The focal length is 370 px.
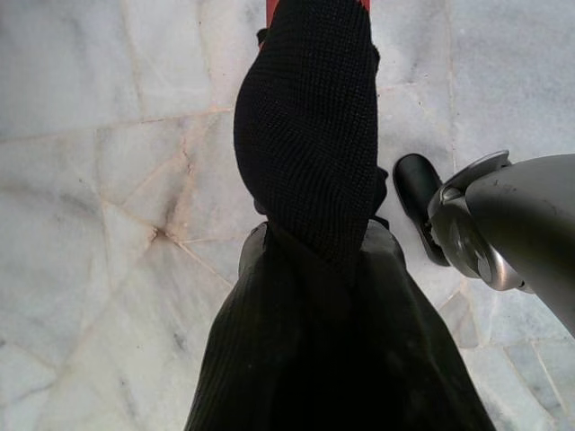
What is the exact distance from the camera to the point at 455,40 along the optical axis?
0.61 m

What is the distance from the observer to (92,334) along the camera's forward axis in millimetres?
703

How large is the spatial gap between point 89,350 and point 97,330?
45mm

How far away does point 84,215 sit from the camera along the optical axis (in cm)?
71.6

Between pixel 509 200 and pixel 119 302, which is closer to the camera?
pixel 509 200

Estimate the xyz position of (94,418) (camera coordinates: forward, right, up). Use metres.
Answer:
(0.709, -0.390, -0.405)

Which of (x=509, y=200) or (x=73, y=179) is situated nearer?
(x=509, y=200)

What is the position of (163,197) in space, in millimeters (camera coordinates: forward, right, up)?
(686, -245, 31)

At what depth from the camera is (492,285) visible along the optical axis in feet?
0.91

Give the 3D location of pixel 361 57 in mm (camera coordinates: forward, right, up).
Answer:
(69, 13, 30)

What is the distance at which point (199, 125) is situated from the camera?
2.182 feet

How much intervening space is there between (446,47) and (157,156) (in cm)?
55.0

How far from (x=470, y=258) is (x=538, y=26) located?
0.53 metres

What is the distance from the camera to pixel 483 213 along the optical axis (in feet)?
0.79

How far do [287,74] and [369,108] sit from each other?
17 mm

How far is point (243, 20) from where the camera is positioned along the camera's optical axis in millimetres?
660

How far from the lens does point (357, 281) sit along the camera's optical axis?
2.39 inches

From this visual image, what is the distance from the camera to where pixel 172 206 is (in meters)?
0.68

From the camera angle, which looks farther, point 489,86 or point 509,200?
point 489,86

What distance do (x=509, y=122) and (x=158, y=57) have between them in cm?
63.6

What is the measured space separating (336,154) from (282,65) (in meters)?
0.02
